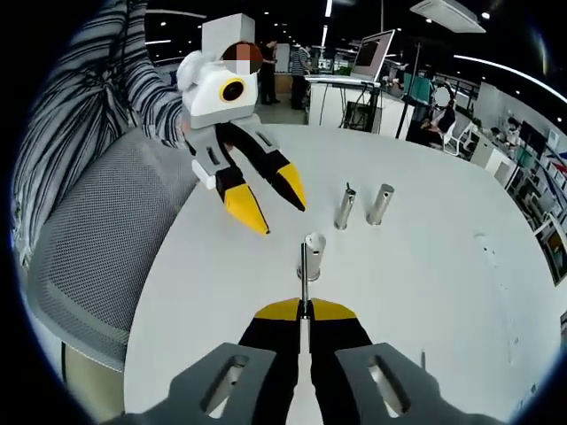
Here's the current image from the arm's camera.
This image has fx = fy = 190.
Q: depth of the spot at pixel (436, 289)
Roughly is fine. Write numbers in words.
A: one hundred ninety millimetres
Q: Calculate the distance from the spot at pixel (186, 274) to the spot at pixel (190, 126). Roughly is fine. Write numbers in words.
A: one hundred seventy-five millimetres
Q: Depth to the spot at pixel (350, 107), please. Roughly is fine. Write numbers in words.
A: one thousand eight hundred fifty-five millimetres
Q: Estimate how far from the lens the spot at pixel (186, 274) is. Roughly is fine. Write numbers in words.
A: two hundred millimetres
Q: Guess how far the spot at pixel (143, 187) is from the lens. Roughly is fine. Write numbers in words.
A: two hundred thirty-seven millimetres
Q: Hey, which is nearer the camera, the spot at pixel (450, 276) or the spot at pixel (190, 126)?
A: the spot at pixel (190, 126)
